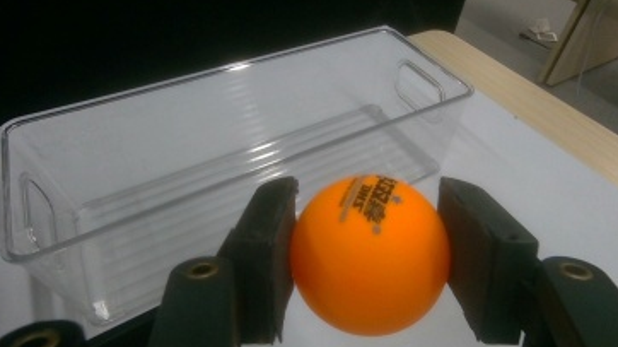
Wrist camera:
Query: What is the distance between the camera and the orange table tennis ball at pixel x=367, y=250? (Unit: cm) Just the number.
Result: 6.9
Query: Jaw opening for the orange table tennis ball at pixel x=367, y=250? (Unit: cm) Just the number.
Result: 3.4
